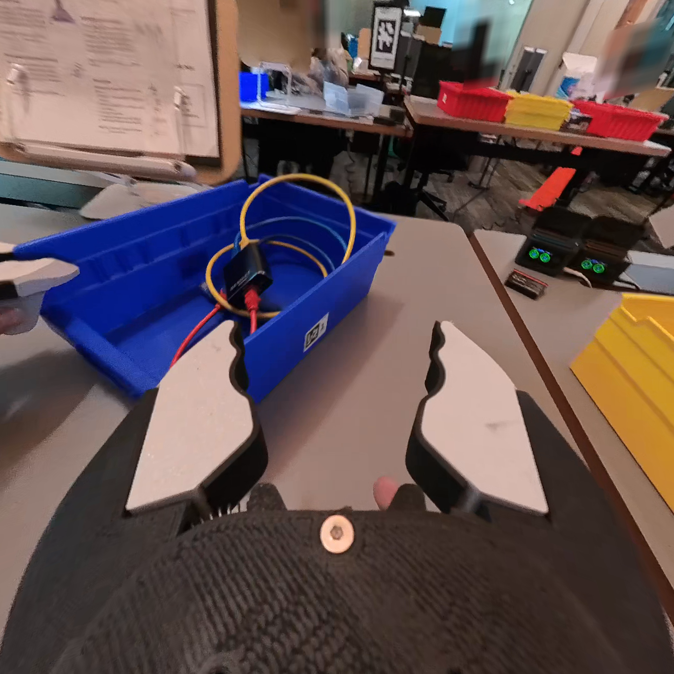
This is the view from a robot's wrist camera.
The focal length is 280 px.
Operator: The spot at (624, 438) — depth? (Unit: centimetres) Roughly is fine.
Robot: Approximately 28 cm.
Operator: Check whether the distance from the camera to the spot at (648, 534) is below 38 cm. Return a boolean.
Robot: True
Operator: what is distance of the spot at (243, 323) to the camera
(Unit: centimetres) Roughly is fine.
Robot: Approximately 33 cm.
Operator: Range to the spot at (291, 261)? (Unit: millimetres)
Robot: Approximately 419 mm.
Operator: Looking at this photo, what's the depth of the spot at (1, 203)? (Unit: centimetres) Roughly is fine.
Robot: Approximately 49 cm.
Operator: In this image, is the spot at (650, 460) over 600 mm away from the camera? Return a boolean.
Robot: False
